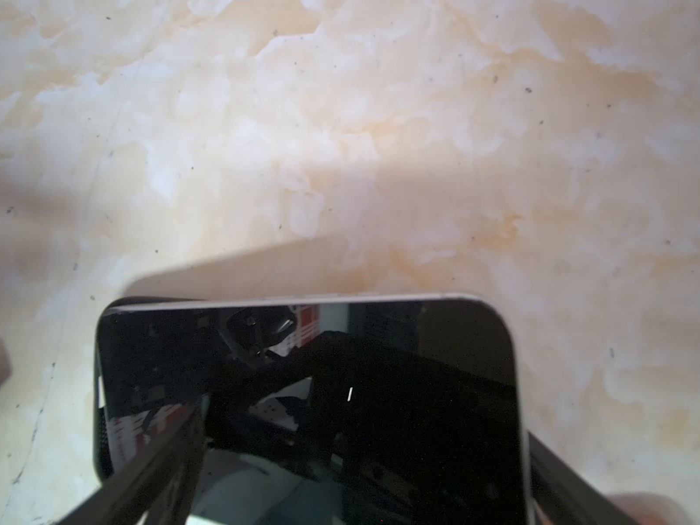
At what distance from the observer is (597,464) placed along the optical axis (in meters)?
0.106

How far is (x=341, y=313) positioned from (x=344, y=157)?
0.057 meters

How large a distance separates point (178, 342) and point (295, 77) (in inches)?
4.13

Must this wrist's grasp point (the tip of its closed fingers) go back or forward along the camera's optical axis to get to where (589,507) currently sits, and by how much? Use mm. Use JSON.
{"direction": "back", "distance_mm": 34}

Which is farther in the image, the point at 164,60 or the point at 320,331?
the point at 164,60

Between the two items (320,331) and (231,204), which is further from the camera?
(231,204)

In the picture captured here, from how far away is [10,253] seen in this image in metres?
0.129

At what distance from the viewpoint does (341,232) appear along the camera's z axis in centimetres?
11.4

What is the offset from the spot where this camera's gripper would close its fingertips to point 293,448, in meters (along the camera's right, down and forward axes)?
(-0.014, 0.009, 0.002)

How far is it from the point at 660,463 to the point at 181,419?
0.154 metres

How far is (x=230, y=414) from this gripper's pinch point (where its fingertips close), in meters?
0.037

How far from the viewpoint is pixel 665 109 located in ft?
0.336

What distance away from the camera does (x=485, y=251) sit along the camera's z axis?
0.109m

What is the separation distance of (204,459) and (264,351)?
1.66 inches

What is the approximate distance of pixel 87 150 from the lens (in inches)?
4.89

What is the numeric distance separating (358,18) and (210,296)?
119 millimetres

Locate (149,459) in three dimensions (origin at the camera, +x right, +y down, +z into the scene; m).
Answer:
(-0.048, 0.044, 0.069)

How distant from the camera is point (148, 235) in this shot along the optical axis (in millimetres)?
121

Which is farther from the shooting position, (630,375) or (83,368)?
(83,368)

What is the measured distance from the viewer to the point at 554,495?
66 millimetres

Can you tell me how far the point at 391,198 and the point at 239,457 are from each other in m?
0.102

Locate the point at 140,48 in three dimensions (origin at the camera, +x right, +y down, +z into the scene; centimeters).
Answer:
(-9.1, -8.7, 12.2)

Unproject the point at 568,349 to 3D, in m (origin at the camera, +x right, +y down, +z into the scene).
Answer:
(0.076, 0.028, 0.106)

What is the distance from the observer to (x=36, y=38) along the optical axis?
127 mm

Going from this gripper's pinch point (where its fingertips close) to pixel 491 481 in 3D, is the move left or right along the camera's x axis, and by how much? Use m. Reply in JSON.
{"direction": "right", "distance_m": 0.043}
